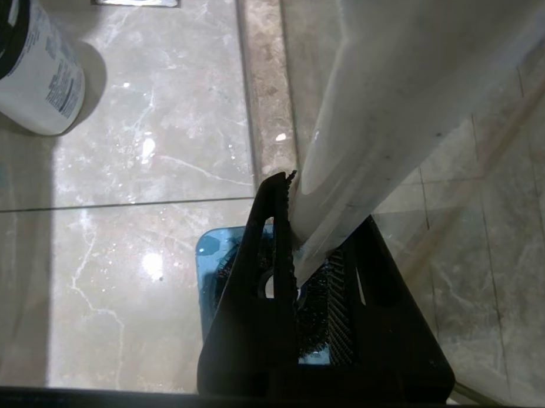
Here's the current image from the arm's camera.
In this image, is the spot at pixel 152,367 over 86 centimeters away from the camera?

No.

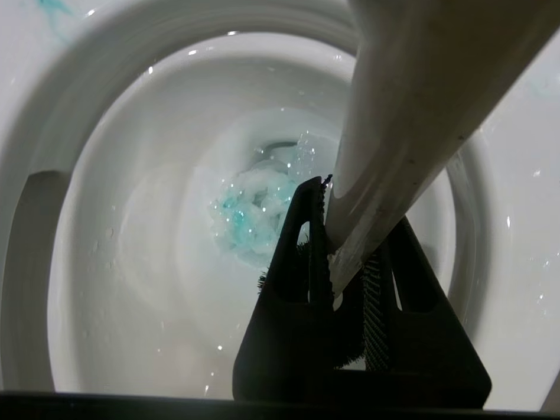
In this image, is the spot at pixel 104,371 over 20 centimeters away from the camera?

Yes.

